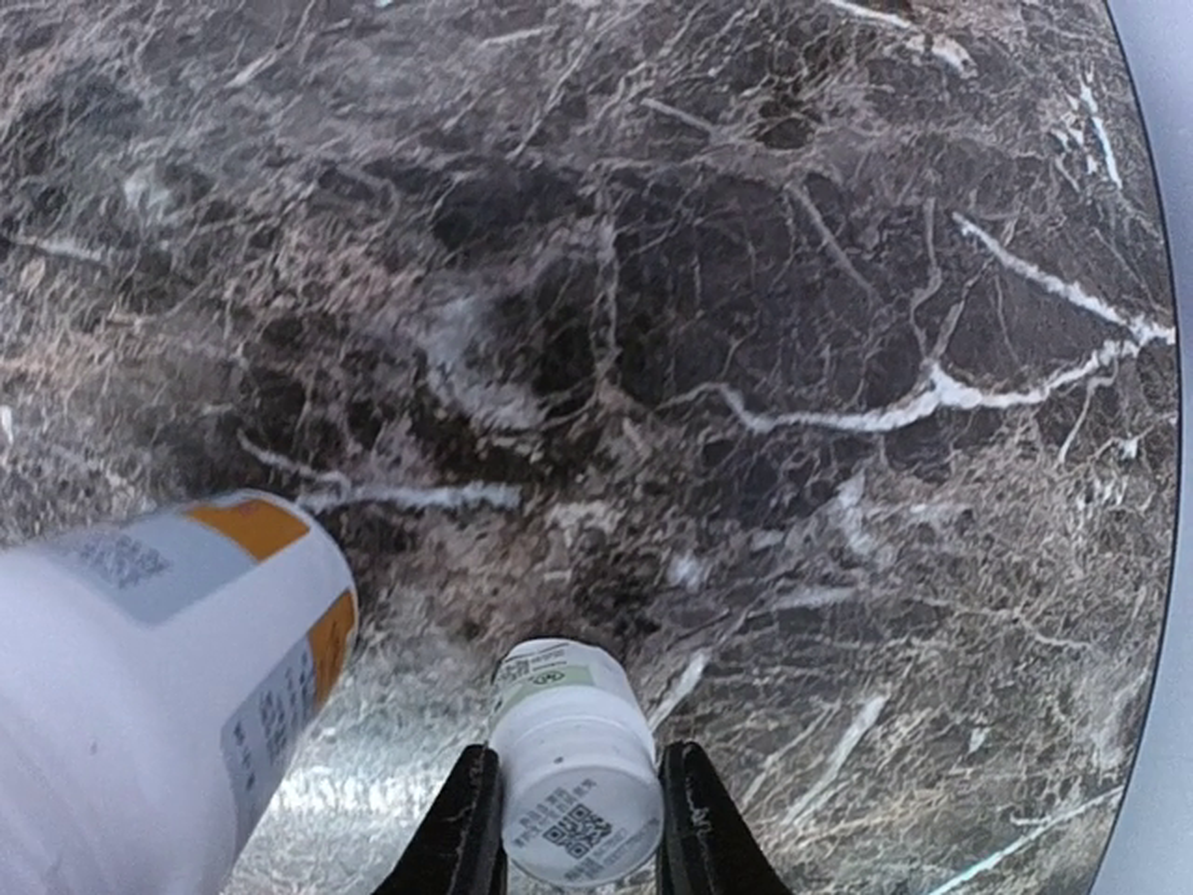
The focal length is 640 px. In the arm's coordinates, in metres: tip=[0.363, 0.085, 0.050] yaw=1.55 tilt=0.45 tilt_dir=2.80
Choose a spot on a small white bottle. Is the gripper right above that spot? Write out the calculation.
Small white bottle: at (576, 765)
Going straight down, the gripper lands at: (581, 773)
Offset right in the image ≈ -0.002 m
Offset up in the image ≈ 0.009 m
Image right, in the arm's axes = (cos(yaw), sin(yaw)) = (cos(1.55), sin(1.55)) = (0.021, 1.000)
Image up, in the arm's axes = (-sin(yaw), cos(yaw)) = (-1.000, 0.021)
Move = offset right × image right + offset up × image up = -0.002 × (0.021, 1.000) + 0.009 × (-1.000, 0.021) = (-0.009, -0.002) m
New position = tip + move = (0.363, 0.085) + (-0.009, -0.002) = (0.354, 0.083) m
Distance to move = √((-0.009)² + (-0.002)²) = 0.009 m
Lined up (within 0.02 m)? 0.009 < 0.02, so yes
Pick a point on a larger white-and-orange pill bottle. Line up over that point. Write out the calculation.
Larger white-and-orange pill bottle: at (150, 674)
Going straight down, the gripper lands at: (581, 773)
Offset right in the image ≈ -0.048 m
Offset up in the image ≈ 0.031 m
Image right, in the arm's axes = (cos(yaw), sin(yaw)) = (cos(1.55), sin(1.55)) = (0.021, 1.000)
Image up, in the arm's axes = (-sin(yaw), cos(yaw)) = (-1.000, 0.021)
Move = offset right × image right + offset up × image up = -0.048 × (0.021, 1.000) + 0.031 × (-1.000, 0.021) = (-0.032, -0.047) m
New position = tip + move = (0.363, 0.085) + (-0.032, -0.047) = (0.331, 0.038) m
Distance to move = √((-0.032)² + (-0.047)²) = 0.057 m
Already lined up (within 0.02 m)? 0.057 ≥ 0.02, so no
